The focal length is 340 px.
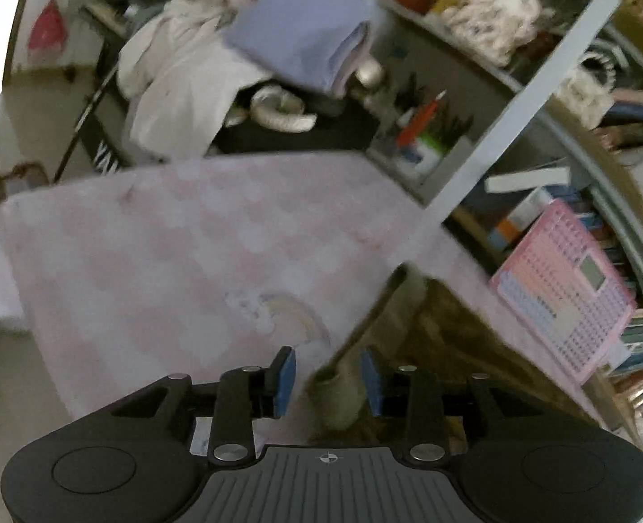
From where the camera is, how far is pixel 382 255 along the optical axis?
39.5 cm

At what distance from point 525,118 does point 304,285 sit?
1.542 feet

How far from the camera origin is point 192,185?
296mm

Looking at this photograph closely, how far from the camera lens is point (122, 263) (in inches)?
7.89

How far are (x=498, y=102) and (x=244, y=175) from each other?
0.681 m

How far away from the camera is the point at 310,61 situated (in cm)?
42.3

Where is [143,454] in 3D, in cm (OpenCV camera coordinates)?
(-3.7, 3.9, 5.3)

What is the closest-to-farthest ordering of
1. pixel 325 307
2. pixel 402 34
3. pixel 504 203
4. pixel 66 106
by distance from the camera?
pixel 325 307 → pixel 504 203 → pixel 402 34 → pixel 66 106

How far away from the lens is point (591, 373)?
1.577 ft

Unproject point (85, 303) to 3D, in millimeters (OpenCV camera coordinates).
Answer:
(-143, 24, 166)

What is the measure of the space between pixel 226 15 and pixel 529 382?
701 mm

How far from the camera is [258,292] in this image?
0.828 feet

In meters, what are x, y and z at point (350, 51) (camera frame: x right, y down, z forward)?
(0.043, -0.324, 0.445)

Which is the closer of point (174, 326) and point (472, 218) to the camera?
point (174, 326)

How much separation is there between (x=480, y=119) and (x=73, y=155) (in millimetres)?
1305

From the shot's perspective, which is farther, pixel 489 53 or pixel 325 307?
pixel 489 53

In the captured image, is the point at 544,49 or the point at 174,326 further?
the point at 544,49

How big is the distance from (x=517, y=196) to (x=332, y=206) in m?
0.382

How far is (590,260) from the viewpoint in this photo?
1.574 ft

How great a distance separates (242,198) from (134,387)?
216mm

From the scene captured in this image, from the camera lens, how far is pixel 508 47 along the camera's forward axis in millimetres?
432

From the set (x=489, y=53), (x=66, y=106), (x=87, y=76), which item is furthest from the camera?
(x=87, y=76)

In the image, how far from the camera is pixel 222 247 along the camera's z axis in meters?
0.265
